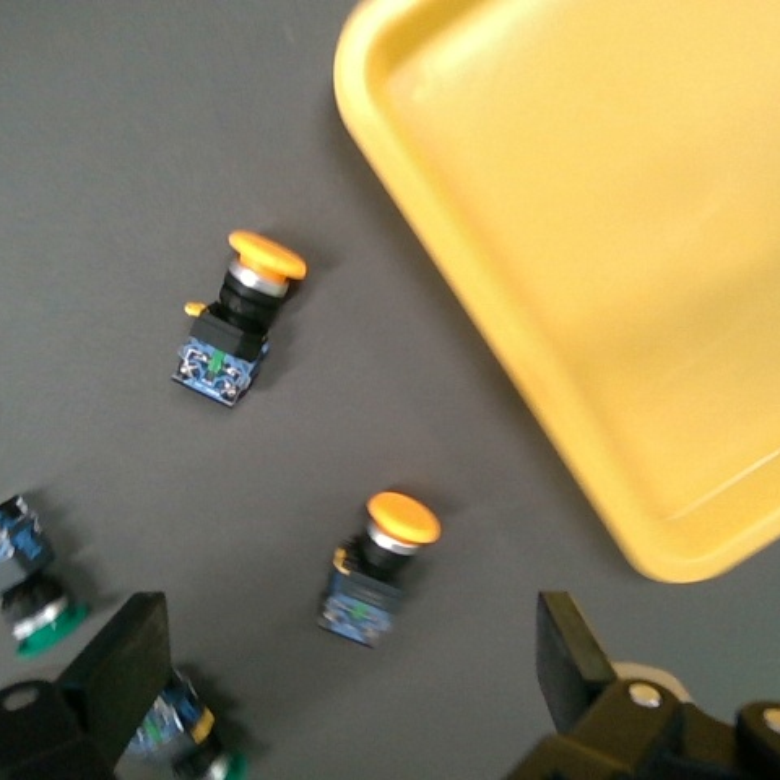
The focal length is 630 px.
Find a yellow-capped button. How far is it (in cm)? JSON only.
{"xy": [400, 515], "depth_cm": 32.9}
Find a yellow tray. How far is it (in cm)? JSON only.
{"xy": [645, 187], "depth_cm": 31.5}
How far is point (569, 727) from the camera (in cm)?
12.1
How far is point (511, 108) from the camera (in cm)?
30.2
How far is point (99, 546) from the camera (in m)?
0.349
